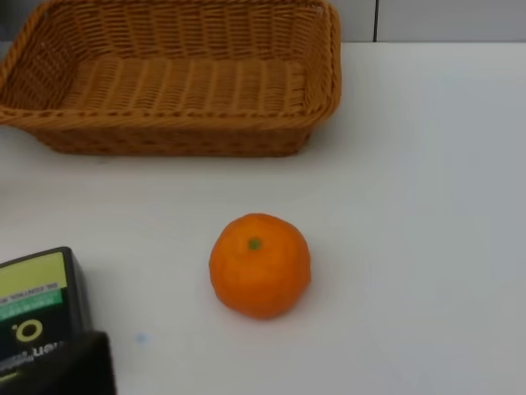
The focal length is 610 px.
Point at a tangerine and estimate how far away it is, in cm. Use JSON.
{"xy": [261, 265], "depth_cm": 40.4}
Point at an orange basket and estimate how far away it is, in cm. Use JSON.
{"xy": [165, 73], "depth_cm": 63.6}
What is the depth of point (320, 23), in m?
0.622
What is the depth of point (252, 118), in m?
0.497
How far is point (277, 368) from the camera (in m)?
0.413
